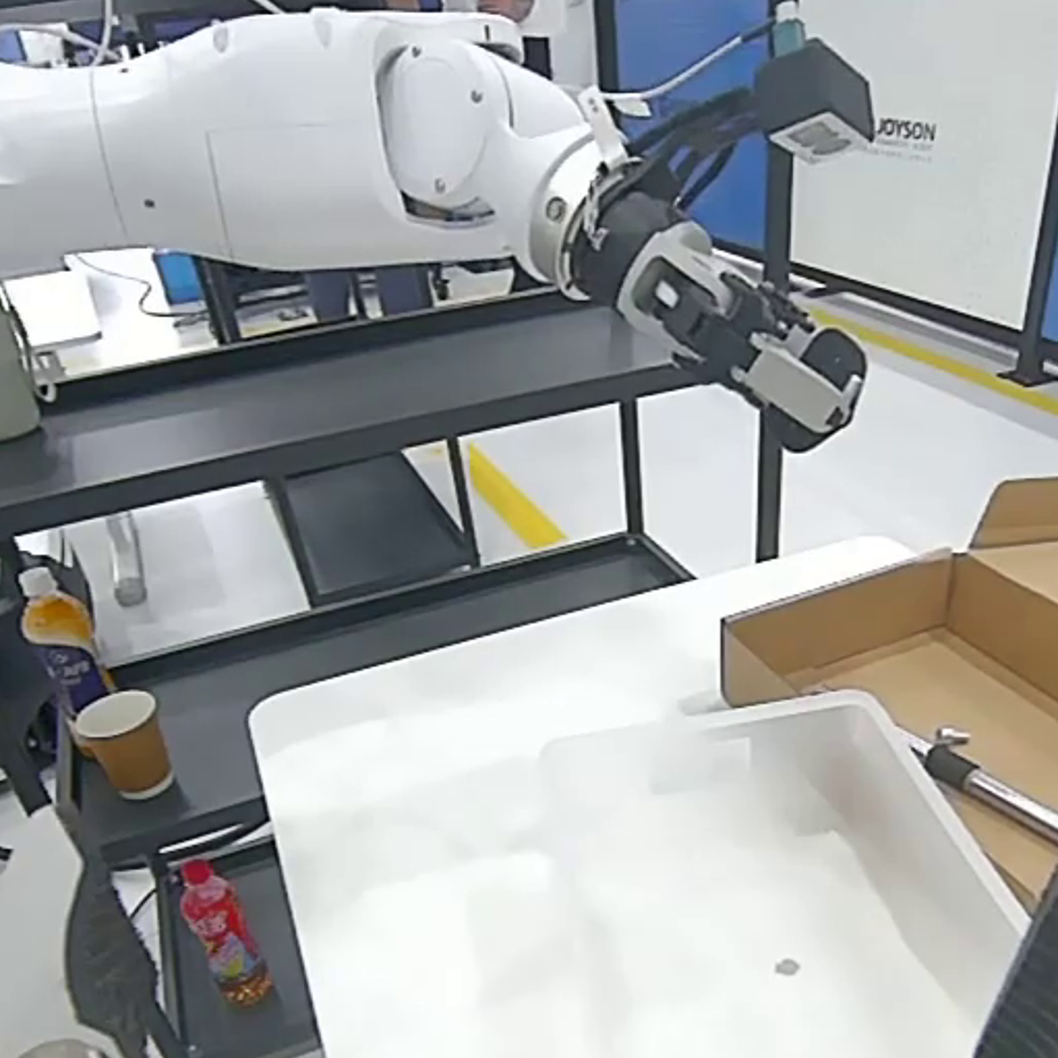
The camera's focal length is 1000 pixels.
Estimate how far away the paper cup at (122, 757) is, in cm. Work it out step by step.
Actual span: about 11.7 cm
Edges: (105, 695), (134, 797)
Apparent span = sqrt((134 - 105)^2 + (797 - 695)^2) = 106 px
Distance from the camera = focal length * actual span / apparent span = 1000 * 11.7 / 106 = 110.4 cm
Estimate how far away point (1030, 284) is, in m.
2.850
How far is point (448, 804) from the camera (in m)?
0.625
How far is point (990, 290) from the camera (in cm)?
301.0
